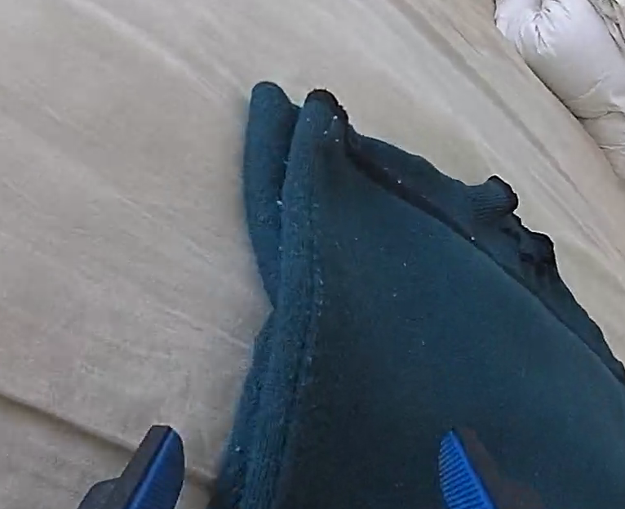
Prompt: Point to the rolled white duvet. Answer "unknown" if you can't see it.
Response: (x=595, y=29)

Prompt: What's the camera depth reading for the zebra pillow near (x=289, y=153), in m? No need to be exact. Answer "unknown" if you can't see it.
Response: unknown

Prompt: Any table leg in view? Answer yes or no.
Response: no

